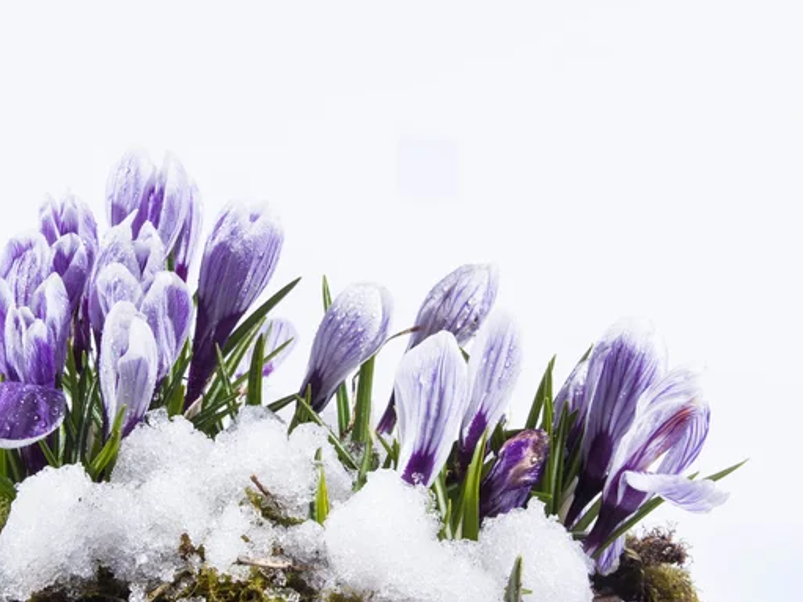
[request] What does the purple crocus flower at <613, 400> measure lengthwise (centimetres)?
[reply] 5.2 cm.
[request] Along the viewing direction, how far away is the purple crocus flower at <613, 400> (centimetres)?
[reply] 41.6 cm.
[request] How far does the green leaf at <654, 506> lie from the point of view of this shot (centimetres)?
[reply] 41.8 cm.
